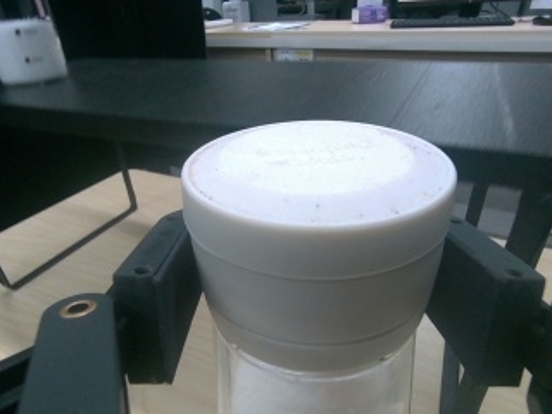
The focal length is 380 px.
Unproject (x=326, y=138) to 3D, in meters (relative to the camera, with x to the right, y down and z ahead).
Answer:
(0.012, -0.016, 0.086)

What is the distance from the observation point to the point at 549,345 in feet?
0.207

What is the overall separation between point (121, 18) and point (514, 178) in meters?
1.489

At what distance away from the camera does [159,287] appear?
0.224ft

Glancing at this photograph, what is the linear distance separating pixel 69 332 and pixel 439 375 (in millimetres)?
300

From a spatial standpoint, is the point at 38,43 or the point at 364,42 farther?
the point at 364,42

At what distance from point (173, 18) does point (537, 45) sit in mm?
1235

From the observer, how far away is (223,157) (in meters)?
0.079

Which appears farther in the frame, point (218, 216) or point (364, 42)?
point (364, 42)

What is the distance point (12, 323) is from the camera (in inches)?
14.28

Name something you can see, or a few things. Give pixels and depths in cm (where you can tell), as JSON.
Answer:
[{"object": "jar", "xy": [319, 250], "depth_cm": 5.9}, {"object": "black desk", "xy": [425, 104]}]

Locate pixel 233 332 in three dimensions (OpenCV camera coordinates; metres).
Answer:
(-0.008, 0.025, 0.075)

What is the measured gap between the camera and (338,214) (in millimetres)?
60

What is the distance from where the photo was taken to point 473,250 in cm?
7.7

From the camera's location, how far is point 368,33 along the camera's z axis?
4.739 ft

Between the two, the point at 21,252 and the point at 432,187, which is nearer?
the point at 432,187

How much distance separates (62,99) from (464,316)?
0.272m

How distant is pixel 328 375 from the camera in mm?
72
